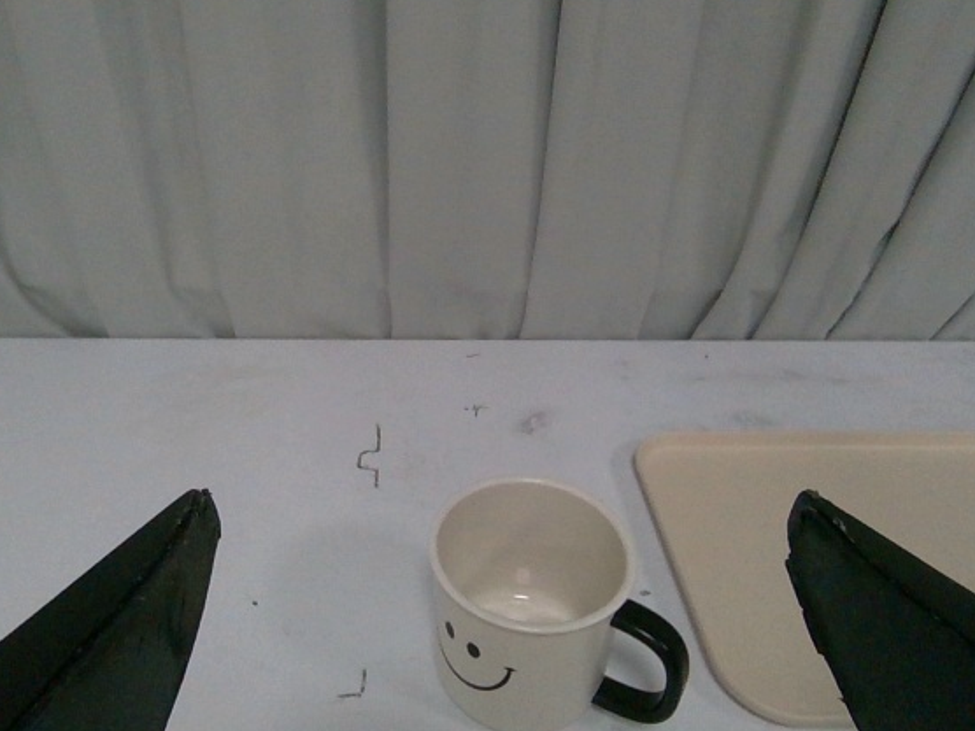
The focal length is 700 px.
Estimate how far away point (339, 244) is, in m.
0.566
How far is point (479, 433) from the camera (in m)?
0.525
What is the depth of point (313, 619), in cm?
38.2
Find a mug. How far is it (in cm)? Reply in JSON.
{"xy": [532, 558], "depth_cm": 37.7}
